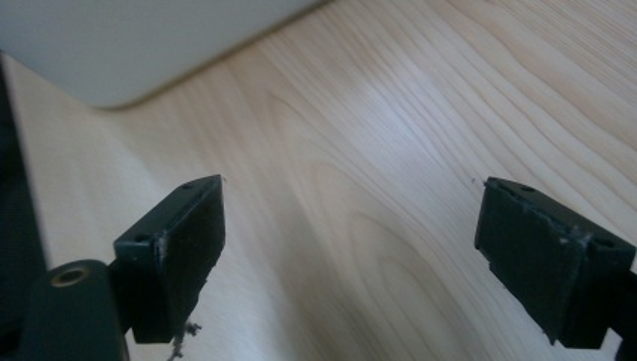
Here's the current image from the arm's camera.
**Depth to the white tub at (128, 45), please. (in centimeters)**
I'd say 14.9 centimeters.

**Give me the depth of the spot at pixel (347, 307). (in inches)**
Around 4.9 inches.

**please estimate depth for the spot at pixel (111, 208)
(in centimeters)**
15.3 centimeters.

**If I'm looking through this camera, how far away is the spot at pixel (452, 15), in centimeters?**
17.5 centimeters or so.

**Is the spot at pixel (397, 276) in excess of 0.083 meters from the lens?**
yep

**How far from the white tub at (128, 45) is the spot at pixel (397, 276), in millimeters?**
156 millimeters

